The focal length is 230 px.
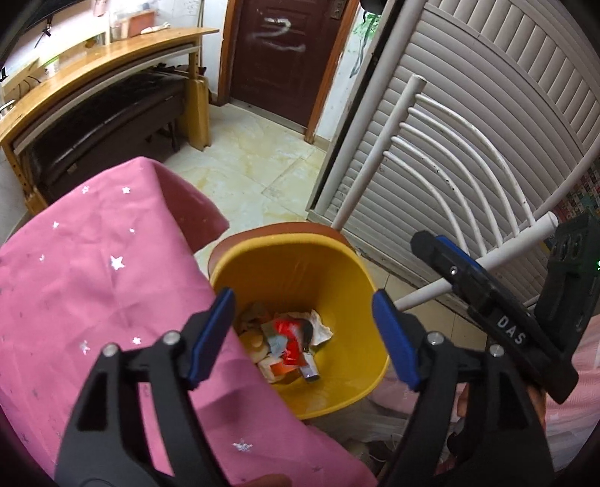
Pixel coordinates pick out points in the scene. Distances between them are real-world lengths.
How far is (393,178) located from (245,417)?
85.7 cm

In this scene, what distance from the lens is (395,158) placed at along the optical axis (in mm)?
454

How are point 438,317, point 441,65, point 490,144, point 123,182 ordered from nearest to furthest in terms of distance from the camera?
point 123,182, point 490,144, point 441,65, point 438,317

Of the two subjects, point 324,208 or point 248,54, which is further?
point 248,54

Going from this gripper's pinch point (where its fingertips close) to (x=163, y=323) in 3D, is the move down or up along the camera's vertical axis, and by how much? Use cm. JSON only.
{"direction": "down", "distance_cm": 2.2}

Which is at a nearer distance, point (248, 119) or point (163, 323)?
point (163, 323)

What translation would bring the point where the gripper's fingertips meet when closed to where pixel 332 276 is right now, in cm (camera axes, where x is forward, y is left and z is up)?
(25.0, -5.0, -3.2)

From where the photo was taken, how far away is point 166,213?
175 mm

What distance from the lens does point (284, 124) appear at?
1.716 metres

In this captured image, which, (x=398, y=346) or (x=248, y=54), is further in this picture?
(x=248, y=54)

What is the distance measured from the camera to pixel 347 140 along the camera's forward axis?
803mm

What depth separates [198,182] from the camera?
1226 millimetres

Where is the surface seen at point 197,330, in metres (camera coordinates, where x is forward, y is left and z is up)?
(0.074, 0.039, -0.035)

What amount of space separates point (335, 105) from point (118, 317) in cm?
160.9

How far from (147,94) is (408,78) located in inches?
45.34

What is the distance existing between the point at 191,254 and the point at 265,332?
0.328m

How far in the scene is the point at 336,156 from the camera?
2.945ft

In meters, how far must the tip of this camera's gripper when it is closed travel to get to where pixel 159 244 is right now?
0.116

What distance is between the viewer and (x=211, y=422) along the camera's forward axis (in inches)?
3.83

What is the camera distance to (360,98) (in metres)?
0.663

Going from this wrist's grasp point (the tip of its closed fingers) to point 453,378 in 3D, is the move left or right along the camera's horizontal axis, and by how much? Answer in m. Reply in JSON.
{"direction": "right", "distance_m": 0.046}

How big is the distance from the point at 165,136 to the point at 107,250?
1.668m

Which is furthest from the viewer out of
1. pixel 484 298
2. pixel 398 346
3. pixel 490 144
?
pixel 490 144

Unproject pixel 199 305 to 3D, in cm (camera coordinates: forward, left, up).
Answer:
(14.2, 7.1, -4.7)

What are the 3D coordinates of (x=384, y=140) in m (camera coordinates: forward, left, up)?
(0.459, -0.181, 0.214)

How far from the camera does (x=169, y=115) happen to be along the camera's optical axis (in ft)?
3.310

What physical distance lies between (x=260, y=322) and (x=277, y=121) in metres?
1.700
